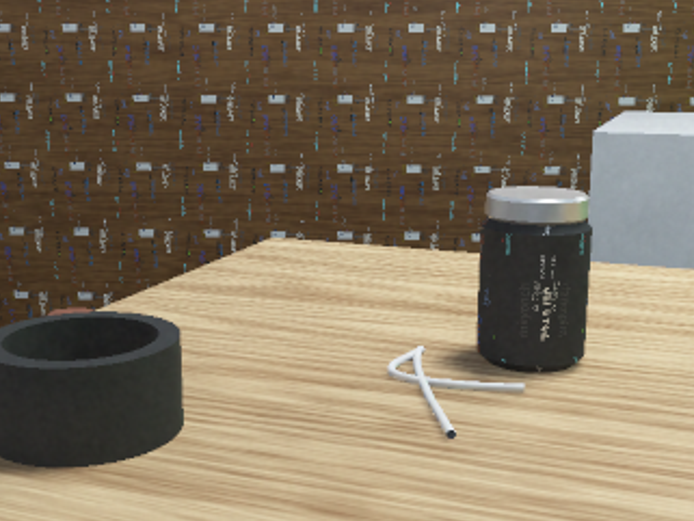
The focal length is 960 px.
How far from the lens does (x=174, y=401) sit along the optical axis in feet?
1.55

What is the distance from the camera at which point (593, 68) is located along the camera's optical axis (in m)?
2.68

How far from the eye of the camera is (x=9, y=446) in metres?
0.45

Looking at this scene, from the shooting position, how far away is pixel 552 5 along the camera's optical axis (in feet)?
8.71

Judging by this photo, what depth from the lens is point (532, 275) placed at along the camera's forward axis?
558mm

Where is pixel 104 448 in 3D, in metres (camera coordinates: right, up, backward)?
(-0.112, -0.087, -0.443)

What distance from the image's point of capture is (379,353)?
2.008 feet

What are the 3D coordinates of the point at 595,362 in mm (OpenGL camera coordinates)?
(154, -63, -598)

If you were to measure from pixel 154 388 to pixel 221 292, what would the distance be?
311 millimetres

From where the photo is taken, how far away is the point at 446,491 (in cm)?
41.9

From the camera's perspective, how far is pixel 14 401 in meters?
0.44

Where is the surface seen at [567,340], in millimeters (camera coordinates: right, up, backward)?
(130, -47, -570)

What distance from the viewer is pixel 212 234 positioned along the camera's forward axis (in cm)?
283.5

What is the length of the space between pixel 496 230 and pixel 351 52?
7.265 ft
